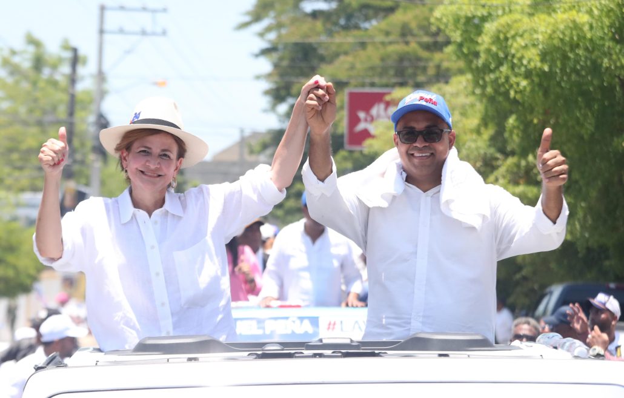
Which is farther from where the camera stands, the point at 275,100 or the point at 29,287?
the point at 29,287

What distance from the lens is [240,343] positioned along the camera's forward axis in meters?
3.30

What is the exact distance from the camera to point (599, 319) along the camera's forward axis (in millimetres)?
7688

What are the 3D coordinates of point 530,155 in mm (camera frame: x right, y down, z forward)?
(2443, -488, 10922)

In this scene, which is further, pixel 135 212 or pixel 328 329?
pixel 328 329

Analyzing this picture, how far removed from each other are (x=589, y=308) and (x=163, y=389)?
26.5ft

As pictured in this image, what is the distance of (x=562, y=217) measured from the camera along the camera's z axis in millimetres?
3680

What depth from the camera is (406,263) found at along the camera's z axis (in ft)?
12.5

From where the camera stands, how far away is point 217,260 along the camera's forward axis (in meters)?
3.84

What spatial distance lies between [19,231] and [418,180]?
1785 inches

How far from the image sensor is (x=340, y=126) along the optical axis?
32188 millimetres

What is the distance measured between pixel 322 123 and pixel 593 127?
19.1 ft

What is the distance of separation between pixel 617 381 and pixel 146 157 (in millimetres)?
2147

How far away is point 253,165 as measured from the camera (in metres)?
48.6

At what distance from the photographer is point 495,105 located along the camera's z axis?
1094 cm

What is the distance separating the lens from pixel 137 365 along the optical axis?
240 centimetres

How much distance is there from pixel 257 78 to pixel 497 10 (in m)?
25.6

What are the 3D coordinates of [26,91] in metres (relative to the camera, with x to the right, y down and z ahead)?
(-18.91, -7.10, 64.62)

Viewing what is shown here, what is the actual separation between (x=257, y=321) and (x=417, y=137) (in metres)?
2.17

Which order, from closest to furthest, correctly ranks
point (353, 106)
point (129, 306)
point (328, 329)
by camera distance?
point (129, 306), point (328, 329), point (353, 106)

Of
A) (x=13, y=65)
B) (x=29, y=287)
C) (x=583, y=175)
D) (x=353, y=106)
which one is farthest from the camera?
(x=13, y=65)

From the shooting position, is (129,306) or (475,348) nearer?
(475,348)

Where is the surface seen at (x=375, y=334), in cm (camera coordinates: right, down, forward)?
(25, 53, 386)
